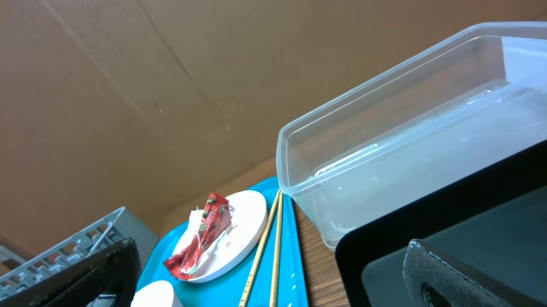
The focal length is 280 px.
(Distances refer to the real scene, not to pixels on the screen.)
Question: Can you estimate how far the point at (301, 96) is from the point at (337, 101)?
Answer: 17.5 cm.

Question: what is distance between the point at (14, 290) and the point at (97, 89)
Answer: 54.5 cm.

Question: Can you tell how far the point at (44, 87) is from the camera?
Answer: 58.4 cm.

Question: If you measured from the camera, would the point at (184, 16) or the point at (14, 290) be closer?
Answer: The point at (184, 16).

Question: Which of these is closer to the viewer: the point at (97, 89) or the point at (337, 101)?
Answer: The point at (337, 101).

